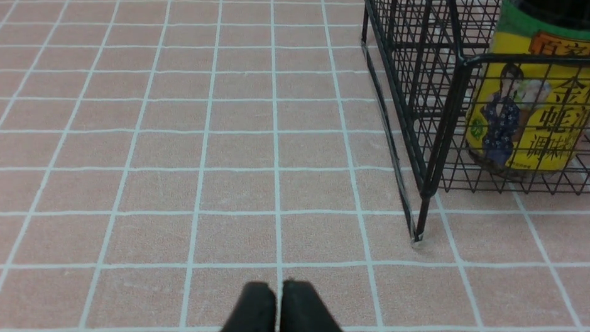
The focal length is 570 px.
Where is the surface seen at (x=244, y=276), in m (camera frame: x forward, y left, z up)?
(0.304, 0.028, -0.060)

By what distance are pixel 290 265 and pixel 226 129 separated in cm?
13.3

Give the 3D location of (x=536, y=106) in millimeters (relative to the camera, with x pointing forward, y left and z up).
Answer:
(334, -137, 34)

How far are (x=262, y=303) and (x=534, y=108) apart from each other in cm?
27.9

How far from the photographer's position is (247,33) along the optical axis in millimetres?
526

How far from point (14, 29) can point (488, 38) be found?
0.43m

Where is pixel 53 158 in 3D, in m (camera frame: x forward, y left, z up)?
(0.368, 0.160, 0.005)

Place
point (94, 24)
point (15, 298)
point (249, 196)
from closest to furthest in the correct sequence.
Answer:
point (15, 298)
point (249, 196)
point (94, 24)

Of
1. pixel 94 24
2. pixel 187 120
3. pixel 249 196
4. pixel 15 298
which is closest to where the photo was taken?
pixel 15 298

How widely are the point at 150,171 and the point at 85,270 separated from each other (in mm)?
88

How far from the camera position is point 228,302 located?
0.29m

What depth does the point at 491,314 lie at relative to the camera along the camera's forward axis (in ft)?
0.98

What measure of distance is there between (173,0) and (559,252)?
420 millimetres

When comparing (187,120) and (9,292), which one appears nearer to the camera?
(9,292)

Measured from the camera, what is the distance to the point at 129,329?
0.893ft

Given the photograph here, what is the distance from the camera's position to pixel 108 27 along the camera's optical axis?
20.35 inches

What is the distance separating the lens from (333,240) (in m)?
0.33

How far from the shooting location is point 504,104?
34.2 cm

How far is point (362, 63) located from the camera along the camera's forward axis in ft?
1.63

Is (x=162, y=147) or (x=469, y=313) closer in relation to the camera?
(x=469, y=313)

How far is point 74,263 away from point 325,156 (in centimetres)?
17.7

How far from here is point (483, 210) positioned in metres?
0.36

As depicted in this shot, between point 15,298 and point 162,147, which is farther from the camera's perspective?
point 162,147
